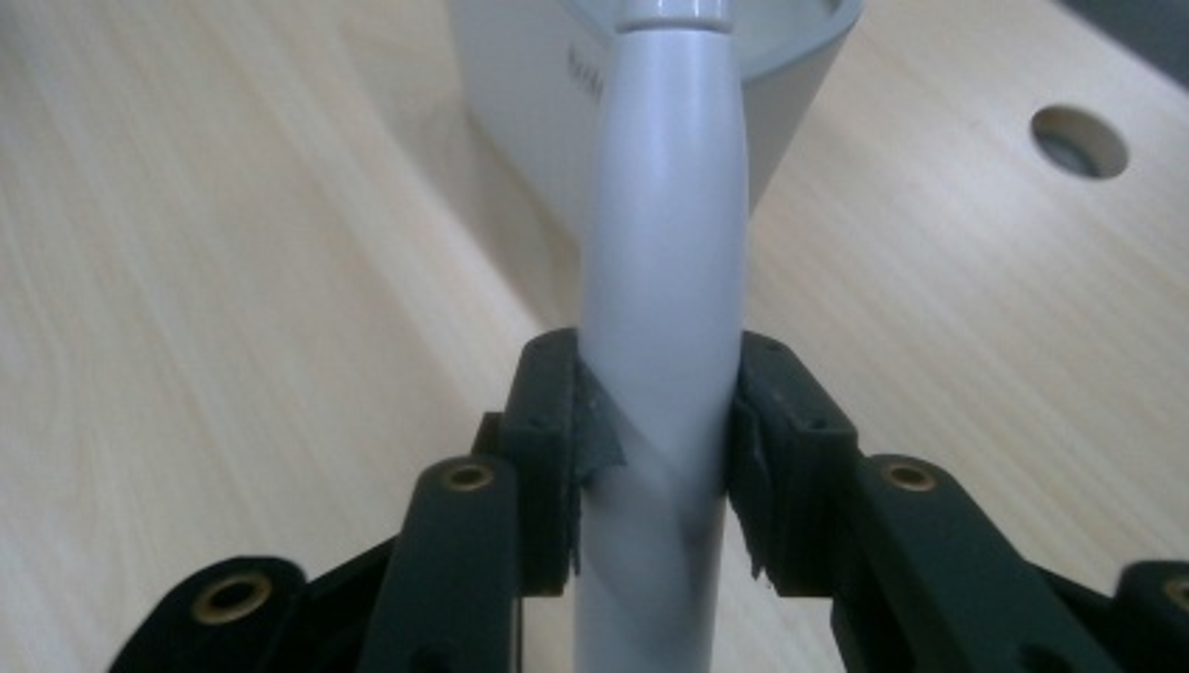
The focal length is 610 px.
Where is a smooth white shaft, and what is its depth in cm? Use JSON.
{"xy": [660, 281], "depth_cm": 8.4}
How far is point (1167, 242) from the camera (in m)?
0.282
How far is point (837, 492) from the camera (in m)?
0.073
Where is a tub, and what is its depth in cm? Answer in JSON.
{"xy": [534, 96], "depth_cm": 20.9}
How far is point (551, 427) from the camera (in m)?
0.073
